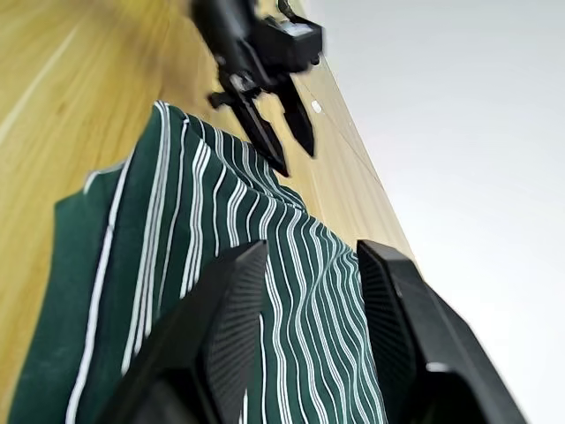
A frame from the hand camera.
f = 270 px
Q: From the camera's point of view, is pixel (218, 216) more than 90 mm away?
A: Yes.
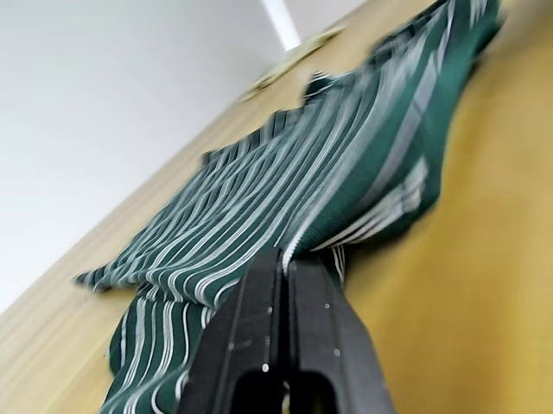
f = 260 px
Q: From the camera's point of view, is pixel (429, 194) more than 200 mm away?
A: No.
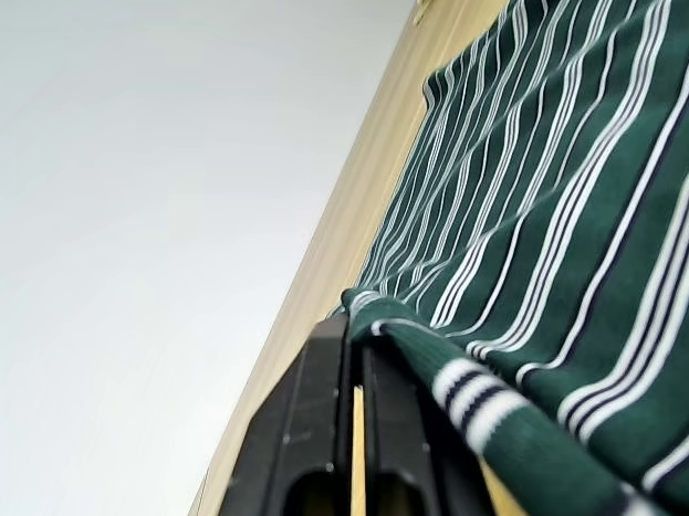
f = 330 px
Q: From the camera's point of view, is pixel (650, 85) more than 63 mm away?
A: Yes.
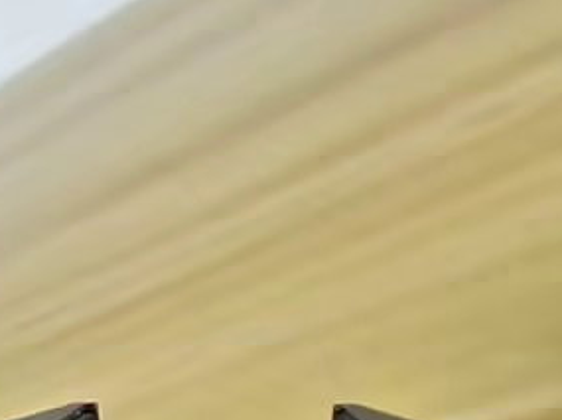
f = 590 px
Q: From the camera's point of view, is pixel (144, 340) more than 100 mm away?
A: Yes.
